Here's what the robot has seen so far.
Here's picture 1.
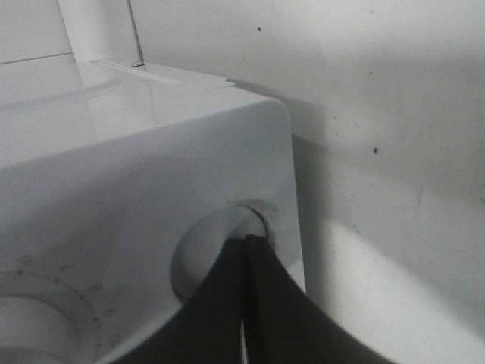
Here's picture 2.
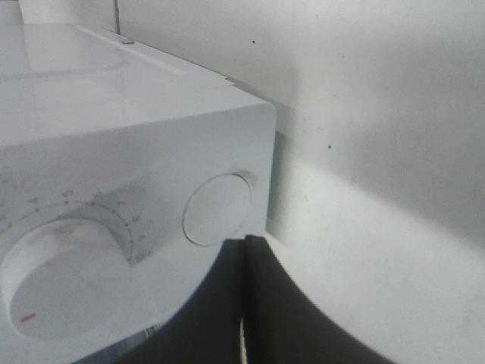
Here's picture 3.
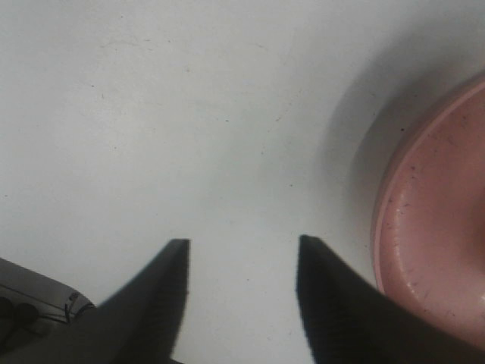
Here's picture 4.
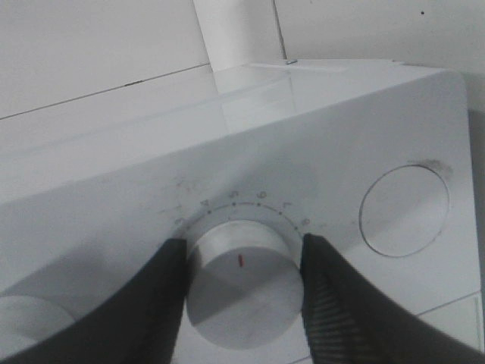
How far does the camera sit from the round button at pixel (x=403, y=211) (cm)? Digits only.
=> 13.7
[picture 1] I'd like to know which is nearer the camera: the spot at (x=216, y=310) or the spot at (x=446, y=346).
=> spot at (x=216, y=310)
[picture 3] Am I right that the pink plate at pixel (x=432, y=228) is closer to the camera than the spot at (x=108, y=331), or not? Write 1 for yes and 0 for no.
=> 0
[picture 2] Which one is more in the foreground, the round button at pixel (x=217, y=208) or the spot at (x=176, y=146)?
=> spot at (x=176, y=146)
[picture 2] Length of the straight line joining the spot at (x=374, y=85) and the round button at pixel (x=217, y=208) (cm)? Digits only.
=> 7.9
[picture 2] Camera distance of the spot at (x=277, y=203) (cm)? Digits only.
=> 20.6
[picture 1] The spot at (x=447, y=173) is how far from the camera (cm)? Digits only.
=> 9.3
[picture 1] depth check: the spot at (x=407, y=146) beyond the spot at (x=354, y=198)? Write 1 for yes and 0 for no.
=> 0
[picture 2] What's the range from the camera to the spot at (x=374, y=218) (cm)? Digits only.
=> 15.4
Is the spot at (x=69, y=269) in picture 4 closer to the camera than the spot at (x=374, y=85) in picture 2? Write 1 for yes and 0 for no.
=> 1
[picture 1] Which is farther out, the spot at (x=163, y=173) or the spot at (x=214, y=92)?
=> spot at (x=214, y=92)
